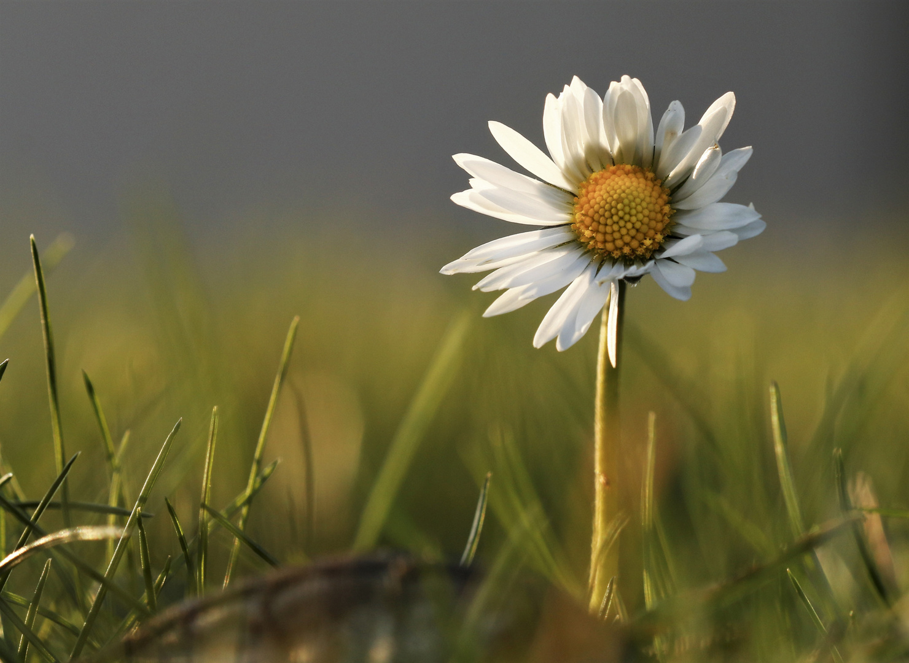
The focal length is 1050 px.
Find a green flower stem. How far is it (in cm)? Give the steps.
Location: (605, 460)
Endpoints: (594, 613), (622, 280)
Size in the image = √((622 - 594)² + (613 - 280)²) = 334 px
True size ≈ 2.4 cm
Distance = focal length × true size / size in the image = 1050 × 2.4 / 334 = 7.5 cm
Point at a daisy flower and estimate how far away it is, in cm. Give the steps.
Location: (604, 204)
Endpoints: (443, 272), (749, 147)
Size in the image = √((749 - 443)² + (272 - 147)²) = 331 px
True size ≈ 2.5 cm
Distance = focal length × true size / size in the image = 1050 × 2.5 / 331 = 7.9 cm
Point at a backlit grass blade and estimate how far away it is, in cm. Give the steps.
Location: (52, 374)
Endpoints: (33, 235), (68, 524)
Size in the image = √((68 - 33)² + (524 - 235)²) = 291 px
True size ≈ 2.1 cm
Distance = focal length × true size / size in the image = 1050 × 2.1 / 291 = 7.6 cm
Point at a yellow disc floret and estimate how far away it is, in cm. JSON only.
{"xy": [623, 212], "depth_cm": 7.8}
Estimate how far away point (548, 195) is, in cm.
8.3
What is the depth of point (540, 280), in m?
0.08
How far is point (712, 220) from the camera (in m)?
0.07
